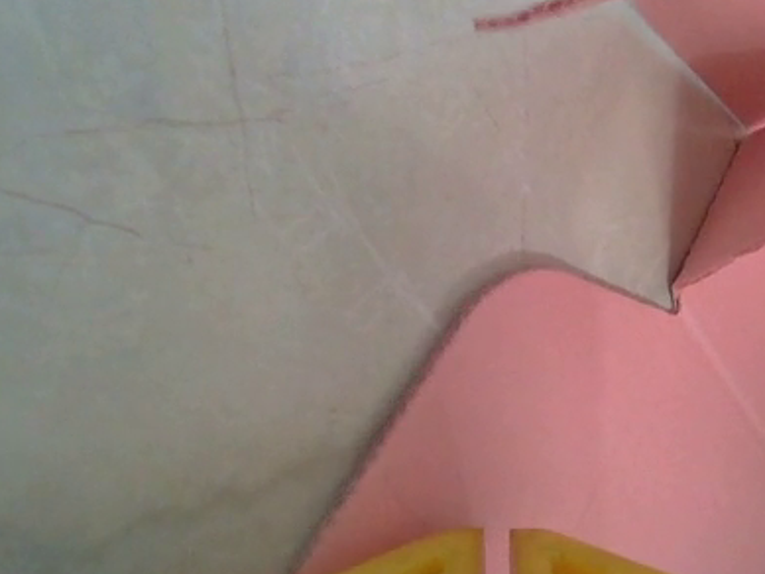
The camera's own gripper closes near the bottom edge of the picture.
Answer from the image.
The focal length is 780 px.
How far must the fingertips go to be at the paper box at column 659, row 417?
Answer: It's 4.7cm.
